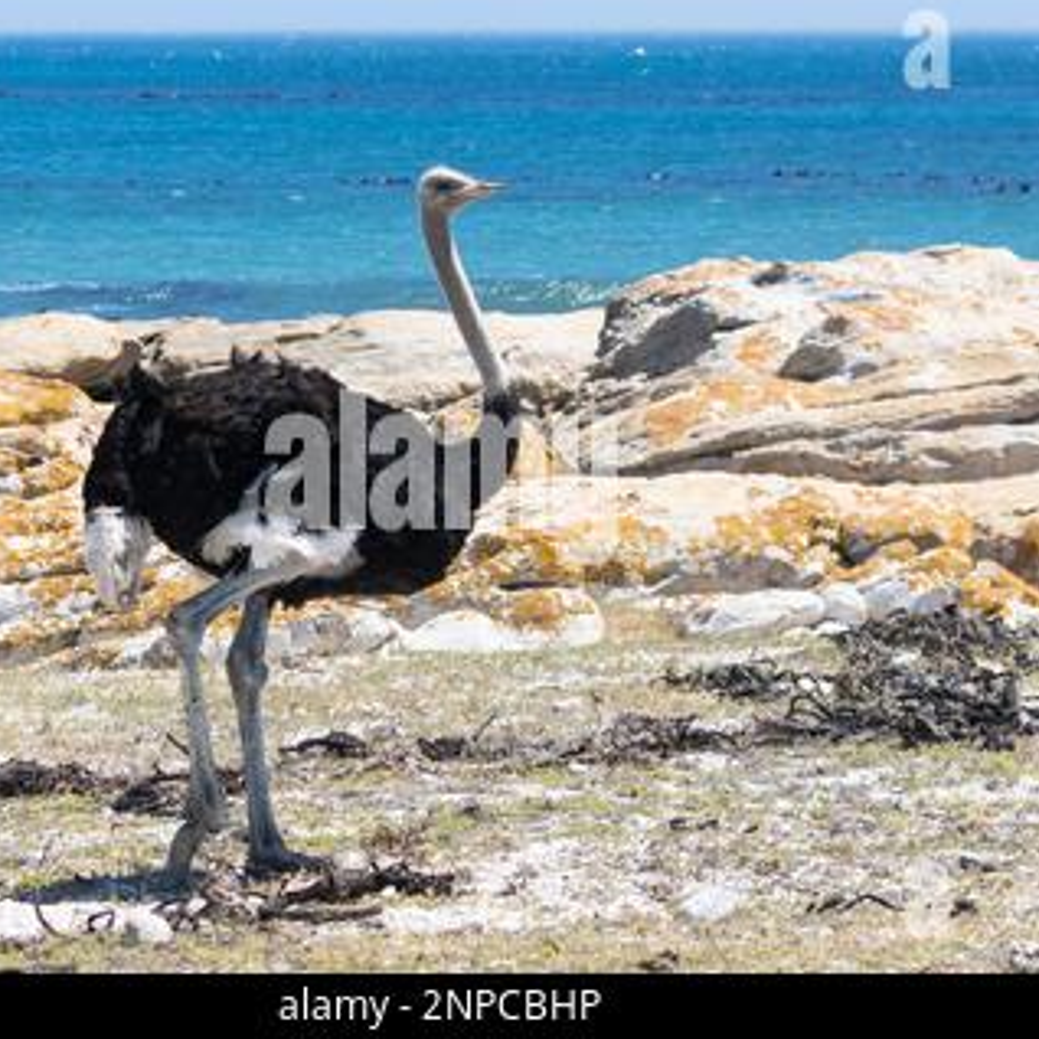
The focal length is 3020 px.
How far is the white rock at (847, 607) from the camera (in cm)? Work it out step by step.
Edge pixels: (824, 603), (867, 603)
Real span ≈ 23.9 cm
Span in the image = 867 − 824 = 43 px
Depth = focal length × real span ÷ span in the image = 3020 × 23.9 ÷ 43 = 1678.6 cm
